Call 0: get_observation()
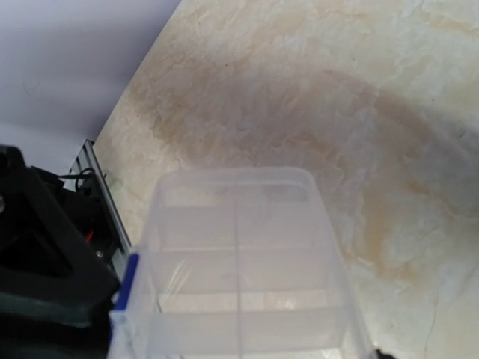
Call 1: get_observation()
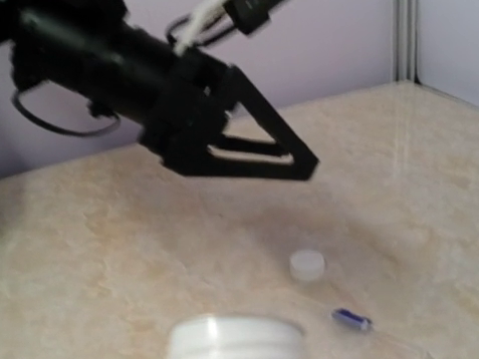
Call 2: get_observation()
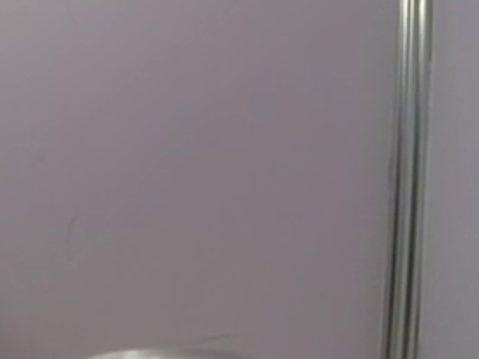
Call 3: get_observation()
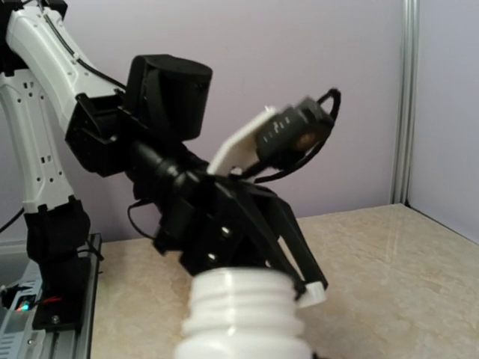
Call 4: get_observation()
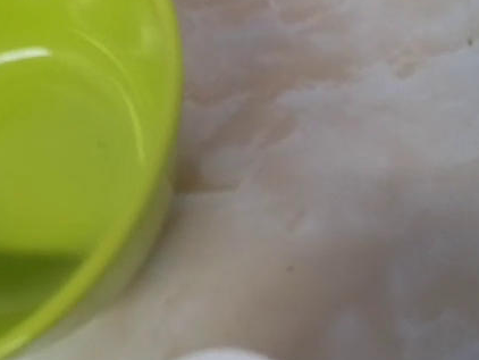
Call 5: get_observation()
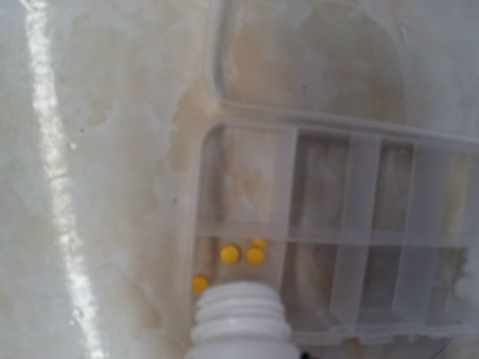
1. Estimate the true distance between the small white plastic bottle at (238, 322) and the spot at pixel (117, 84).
Approximately 7.7cm.
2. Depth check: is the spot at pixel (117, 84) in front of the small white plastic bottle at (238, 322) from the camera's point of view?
No.
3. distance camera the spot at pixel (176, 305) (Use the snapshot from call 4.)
Approximately 14.0cm.
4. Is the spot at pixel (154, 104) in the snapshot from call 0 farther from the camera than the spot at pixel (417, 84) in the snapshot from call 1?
No.
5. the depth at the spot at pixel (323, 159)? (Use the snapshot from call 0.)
Approximately 31.1cm.
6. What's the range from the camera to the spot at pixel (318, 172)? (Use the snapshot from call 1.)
Approximately 59.8cm.
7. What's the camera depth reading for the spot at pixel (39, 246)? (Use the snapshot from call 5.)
Approximately 11.2cm.
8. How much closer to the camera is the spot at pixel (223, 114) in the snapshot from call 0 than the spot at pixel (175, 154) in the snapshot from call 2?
48.5cm.
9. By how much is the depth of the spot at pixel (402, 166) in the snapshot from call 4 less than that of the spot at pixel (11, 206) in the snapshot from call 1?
45.6cm.
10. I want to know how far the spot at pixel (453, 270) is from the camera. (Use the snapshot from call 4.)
Approximately 13.3cm.
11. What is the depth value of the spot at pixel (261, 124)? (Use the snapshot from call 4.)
Approximately 15.5cm.
